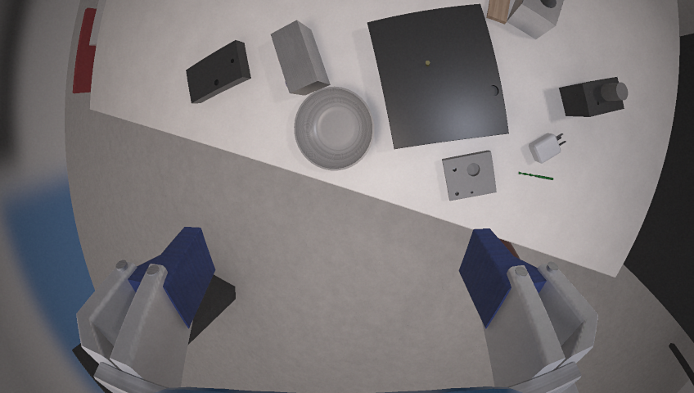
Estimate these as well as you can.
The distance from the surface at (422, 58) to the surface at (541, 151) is 8.7 in.
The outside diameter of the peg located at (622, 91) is 0.9 in.
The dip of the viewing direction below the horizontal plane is 67°.
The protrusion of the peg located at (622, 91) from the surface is 1.5 in.
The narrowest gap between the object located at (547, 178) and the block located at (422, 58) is 2.7 in.
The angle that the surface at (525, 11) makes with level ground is 89°.
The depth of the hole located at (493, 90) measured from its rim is 0.3 in.
